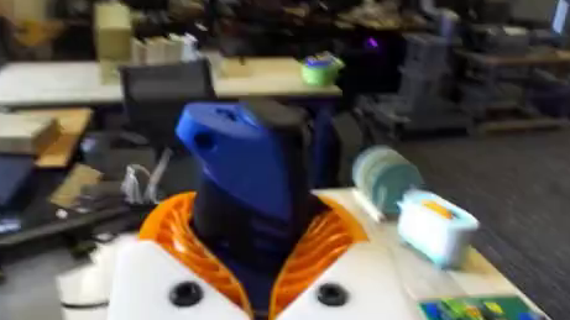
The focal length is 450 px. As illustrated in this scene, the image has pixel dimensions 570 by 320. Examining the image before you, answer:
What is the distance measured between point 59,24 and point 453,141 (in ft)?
9.097

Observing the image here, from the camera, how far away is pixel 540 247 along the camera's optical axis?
218.0 cm

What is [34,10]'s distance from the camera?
251.2 cm

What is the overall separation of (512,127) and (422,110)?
762mm

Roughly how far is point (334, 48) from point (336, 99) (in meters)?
1.775

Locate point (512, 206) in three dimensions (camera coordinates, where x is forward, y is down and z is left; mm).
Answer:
(2525, 254, -1222)

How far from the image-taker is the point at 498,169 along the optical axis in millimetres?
2960

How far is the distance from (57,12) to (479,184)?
2792 millimetres

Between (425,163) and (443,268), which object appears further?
(425,163)

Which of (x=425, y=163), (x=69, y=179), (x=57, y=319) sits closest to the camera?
(x=57, y=319)

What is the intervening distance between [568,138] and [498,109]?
518 millimetres

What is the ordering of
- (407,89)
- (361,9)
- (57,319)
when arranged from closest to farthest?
1. (57,319)
2. (407,89)
3. (361,9)

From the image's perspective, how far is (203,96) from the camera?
5.970ft

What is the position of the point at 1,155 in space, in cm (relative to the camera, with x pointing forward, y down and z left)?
(101.5, -1.2, 66.3)

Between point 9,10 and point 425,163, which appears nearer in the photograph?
point 9,10

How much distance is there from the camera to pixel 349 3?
397.5 cm

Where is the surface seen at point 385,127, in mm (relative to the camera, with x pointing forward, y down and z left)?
(3494, -244, -754)

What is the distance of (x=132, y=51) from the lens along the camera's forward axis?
6.595ft

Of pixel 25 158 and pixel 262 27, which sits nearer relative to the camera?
pixel 25 158

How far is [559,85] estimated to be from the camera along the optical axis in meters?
3.634

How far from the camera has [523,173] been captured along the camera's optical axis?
2922 mm

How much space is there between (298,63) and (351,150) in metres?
0.829

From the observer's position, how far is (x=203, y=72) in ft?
6.169
